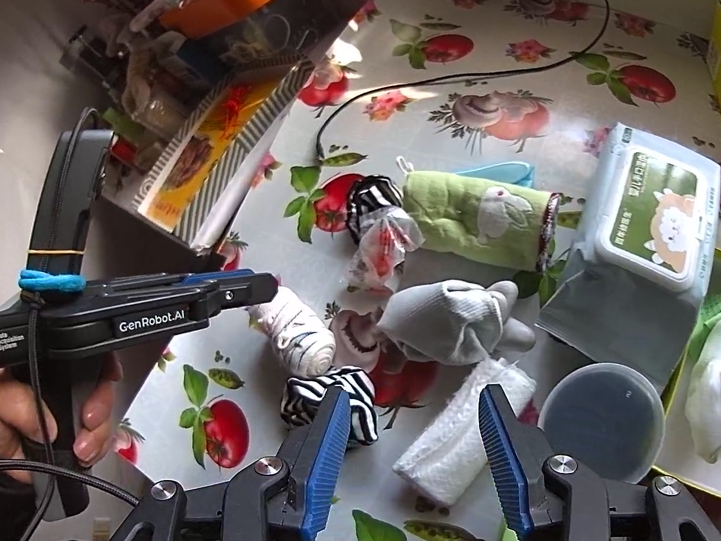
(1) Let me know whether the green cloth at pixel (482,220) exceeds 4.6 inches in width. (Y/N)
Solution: N
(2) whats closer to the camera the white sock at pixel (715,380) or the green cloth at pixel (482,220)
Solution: white sock
